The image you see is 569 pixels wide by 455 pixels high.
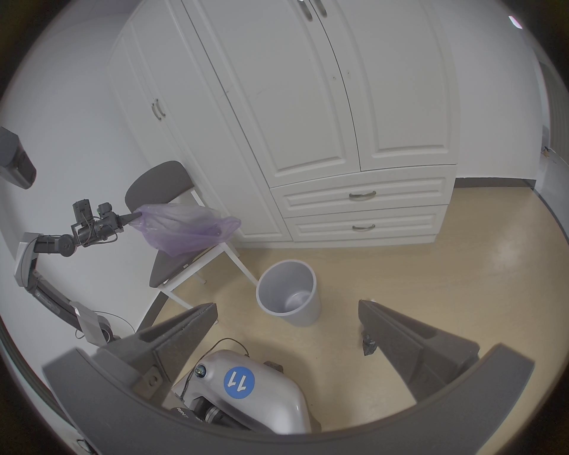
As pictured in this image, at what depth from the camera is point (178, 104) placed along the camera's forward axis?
0.487 meters

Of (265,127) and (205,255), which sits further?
(205,255)

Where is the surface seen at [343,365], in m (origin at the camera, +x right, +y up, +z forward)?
(0.220, -0.509, 0.431)

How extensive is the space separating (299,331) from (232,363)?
327 mm

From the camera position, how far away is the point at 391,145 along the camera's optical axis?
422 mm

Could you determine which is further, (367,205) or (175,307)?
(175,307)

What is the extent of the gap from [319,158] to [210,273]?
42.26 inches

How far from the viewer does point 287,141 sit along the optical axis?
0.527 m

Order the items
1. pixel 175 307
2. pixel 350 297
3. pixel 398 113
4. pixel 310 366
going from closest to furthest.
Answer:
pixel 398 113, pixel 310 366, pixel 350 297, pixel 175 307

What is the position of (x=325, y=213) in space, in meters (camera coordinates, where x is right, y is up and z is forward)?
(0.192, 0.071, 0.709)

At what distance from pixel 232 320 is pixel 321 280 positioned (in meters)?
0.524

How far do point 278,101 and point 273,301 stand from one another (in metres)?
0.772

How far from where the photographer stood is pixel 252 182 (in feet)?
2.308

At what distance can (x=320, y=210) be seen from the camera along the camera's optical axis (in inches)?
27.82

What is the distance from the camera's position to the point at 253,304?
30.45 inches

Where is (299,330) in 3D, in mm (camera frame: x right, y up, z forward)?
(67, -448, 595)

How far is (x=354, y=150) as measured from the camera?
0.478 metres

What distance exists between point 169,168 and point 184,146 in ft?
0.479

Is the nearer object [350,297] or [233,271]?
[350,297]

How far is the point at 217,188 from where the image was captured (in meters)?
0.792

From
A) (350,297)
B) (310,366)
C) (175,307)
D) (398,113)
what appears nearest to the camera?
(398,113)

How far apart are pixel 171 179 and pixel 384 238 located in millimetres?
1160

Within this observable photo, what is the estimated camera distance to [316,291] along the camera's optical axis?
0.493 meters
